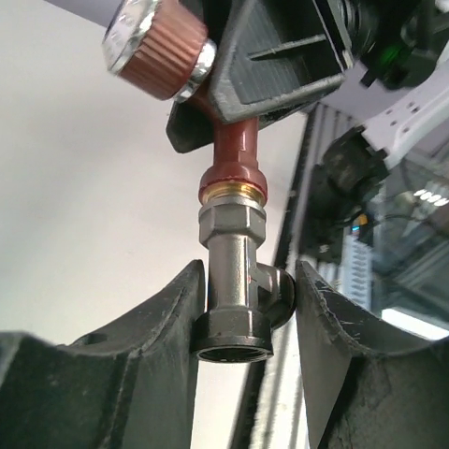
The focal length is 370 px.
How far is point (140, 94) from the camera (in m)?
0.63
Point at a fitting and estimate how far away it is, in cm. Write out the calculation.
Pixel: (156, 46)
Edge pixels: (113, 18), (208, 73)
Span in pixels = sqrt((208 - 113)**2 + (73 - 18)**2) = 110 px
Actual span ~ 4.1 cm
Distance from the camera = focal length * actual span / span in pixels = 370 * 4.1 / 110 = 13.8 cm
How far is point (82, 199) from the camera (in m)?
0.47
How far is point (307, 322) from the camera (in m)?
0.09
